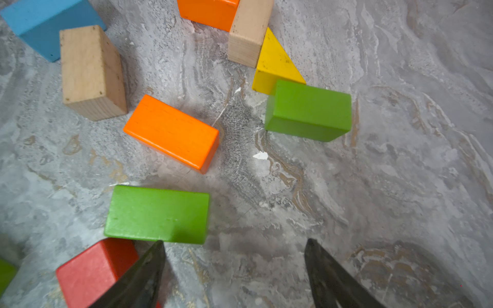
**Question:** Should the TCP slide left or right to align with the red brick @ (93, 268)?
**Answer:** left

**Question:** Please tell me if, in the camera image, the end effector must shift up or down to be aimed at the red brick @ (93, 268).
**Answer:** down

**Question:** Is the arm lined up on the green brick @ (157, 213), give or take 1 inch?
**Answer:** no

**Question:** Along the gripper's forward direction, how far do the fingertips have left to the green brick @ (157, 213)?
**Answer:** 0.6 inches

